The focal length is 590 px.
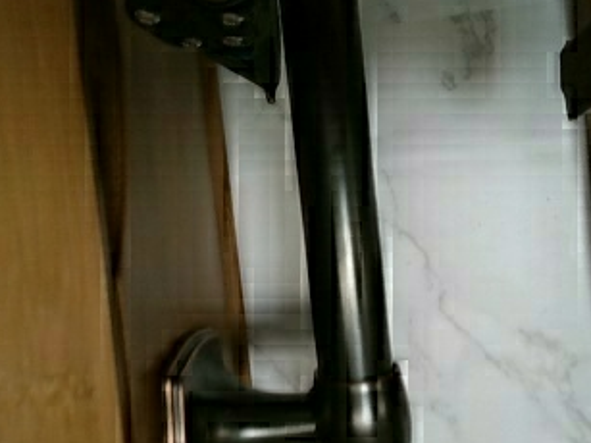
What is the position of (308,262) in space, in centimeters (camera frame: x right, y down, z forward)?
(0.4, 1.2, 16.6)

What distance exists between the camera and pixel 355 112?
158 millimetres

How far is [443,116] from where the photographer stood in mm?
234

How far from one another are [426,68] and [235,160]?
0.084 m

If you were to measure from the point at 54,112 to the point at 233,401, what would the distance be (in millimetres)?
91

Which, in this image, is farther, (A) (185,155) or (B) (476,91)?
(B) (476,91)

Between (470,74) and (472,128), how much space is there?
2.1cm

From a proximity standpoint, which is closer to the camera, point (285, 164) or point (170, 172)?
point (170, 172)

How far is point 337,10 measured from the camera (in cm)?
15.5

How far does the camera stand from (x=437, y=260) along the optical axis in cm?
23.9

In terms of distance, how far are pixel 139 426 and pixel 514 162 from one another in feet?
0.559

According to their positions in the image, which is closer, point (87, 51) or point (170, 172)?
point (87, 51)

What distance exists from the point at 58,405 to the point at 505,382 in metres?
0.179

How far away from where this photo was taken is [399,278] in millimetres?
242

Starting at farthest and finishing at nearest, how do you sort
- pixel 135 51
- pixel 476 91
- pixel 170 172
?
pixel 476 91, pixel 170 172, pixel 135 51

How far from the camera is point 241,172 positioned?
24.3 cm

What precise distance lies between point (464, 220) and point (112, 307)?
0.155m

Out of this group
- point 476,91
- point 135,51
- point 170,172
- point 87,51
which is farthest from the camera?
point 476,91

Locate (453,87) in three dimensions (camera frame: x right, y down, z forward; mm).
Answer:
(62, -53, 233)

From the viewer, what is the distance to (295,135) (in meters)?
0.163

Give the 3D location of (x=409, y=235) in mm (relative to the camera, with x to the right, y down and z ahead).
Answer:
(46, 6, 240)

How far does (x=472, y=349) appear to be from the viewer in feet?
0.788

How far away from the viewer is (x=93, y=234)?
12.2 cm
